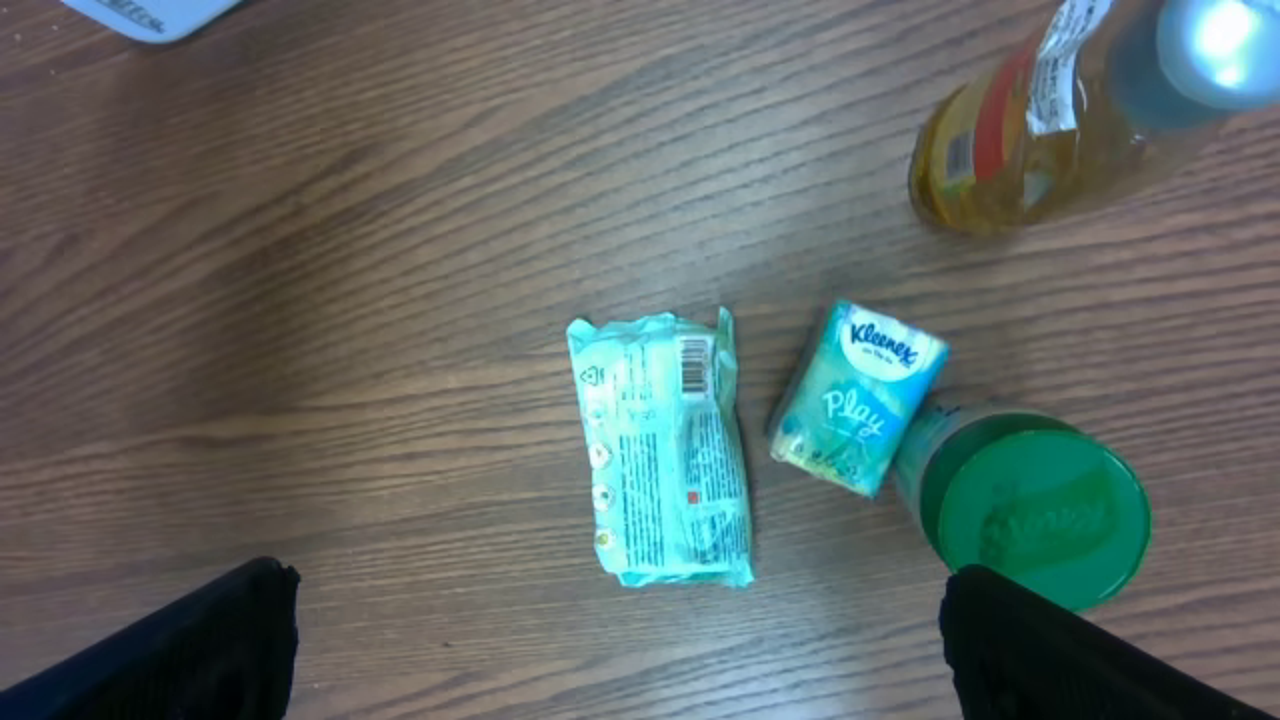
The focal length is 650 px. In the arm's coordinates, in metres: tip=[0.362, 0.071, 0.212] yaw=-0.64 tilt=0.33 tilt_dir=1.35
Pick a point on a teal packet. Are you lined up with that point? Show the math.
Teal packet: at (655, 363)
Where the gripper would land: (698, 381)
Error right in the image ≈ -0.020 m
Error up in the image ≈ 0.006 m
Image right, in the arm's axes = (cos(yaw), sin(yaw)) = (cos(-0.64), sin(-0.64)) = (0.802, -0.597)
Image up, in the arm's axes = (-sin(yaw), cos(yaw)) = (0.597, 0.802)
Move = error right * image right + error up * image up = -0.020 * (0.802, -0.597) + 0.006 * (0.597, 0.802) = (-0.012, 0.017) m
Goal = tip + move = (0.362, 0.071) + (-0.012, 0.017) = (0.350, 0.088) m
Distance to move = sqrt((-0.012)^2 + 0.017^2) = 0.021 m
Lined up (within 0.02 m)? 0.021 >= 0.02, so no
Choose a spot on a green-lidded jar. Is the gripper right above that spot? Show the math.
Green-lidded jar: at (1025, 497)
Where the gripper would land: (698, 381)
Error right in the image ≈ 0.112 m
Error up in the image ≈ -0.026 m
Image right, in the arm's axes = (cos(yaw), sin(yaw)) = (cos(-0.64), sin(-0.64)) = (0.802, -0.597)
Image up, in the arm's axes = (-sin(yaw), cos(yaw)) = (0.597, 0.802)
Move = error right * image right + error up * image up = 0.112 * (0.802, -0.597) + (-0.026) * (0.597, 0.802) = (0.074, -0.088) m
Goal = tip + move = (0.362, 0.071) + (0.074, -0.088) = (0.436, -0.017) m
Distance to move = sqrt(0.074^2 + (-0.088)^2) = 0.115 m
Lined up (within 0.02 m)? 0.115 >= 0.02, so no
